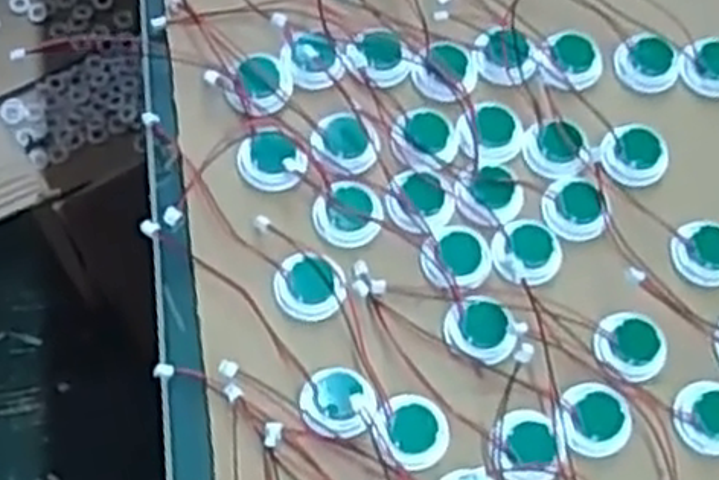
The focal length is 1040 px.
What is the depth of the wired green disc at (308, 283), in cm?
33.3
